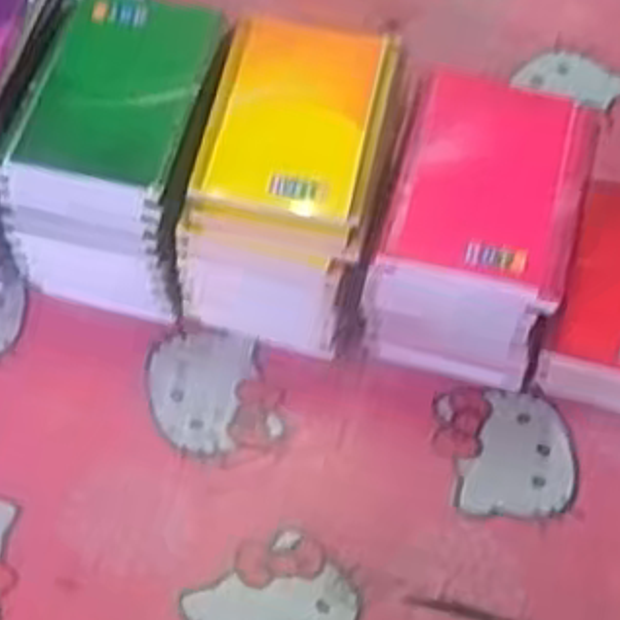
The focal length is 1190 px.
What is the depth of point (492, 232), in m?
0.594
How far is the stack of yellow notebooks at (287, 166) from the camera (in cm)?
65.6
